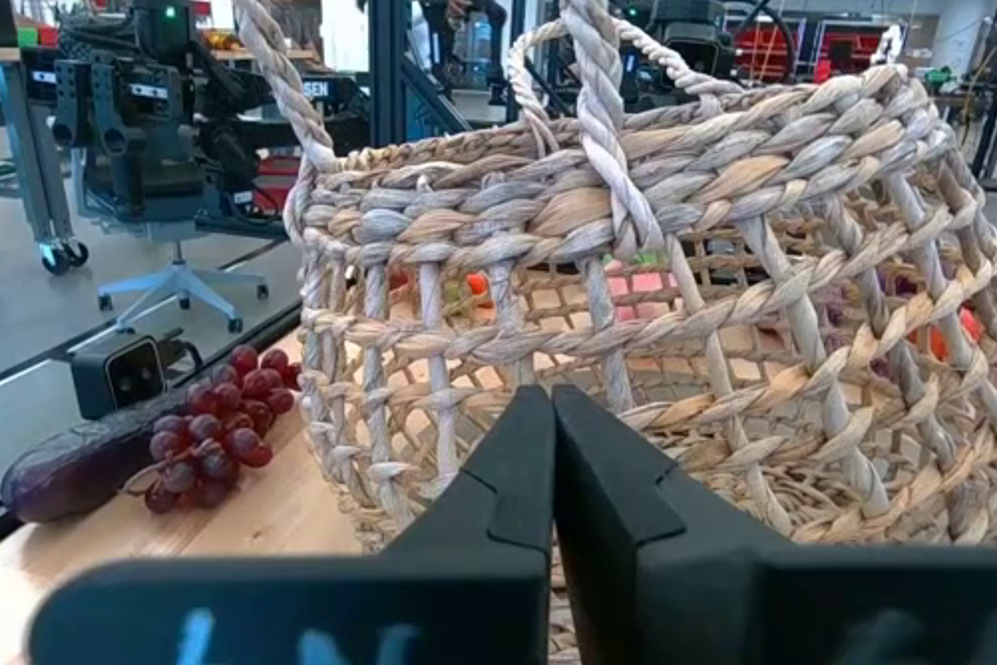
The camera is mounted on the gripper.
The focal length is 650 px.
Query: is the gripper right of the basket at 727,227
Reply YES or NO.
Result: NO
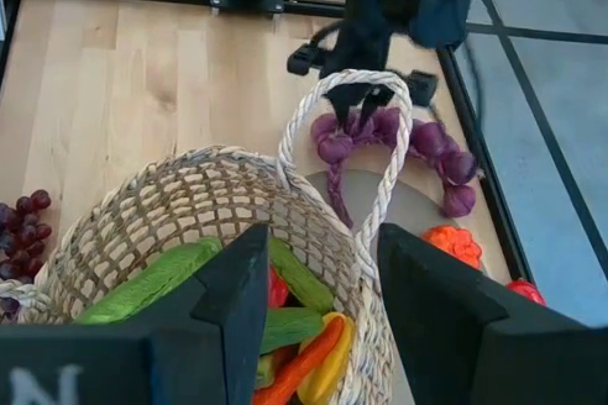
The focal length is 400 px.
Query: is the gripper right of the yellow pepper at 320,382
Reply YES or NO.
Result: NO
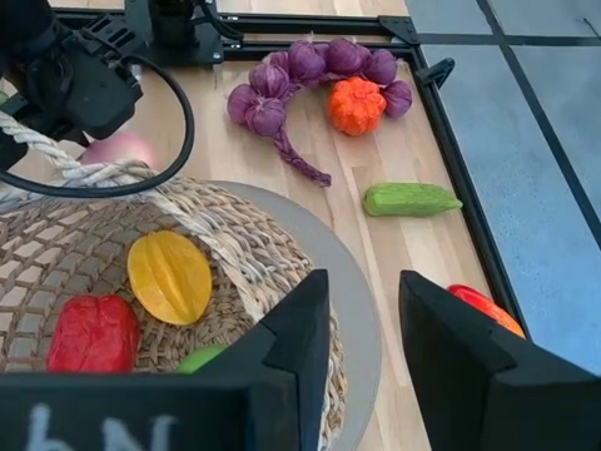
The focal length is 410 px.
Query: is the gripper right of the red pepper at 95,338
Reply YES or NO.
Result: YES
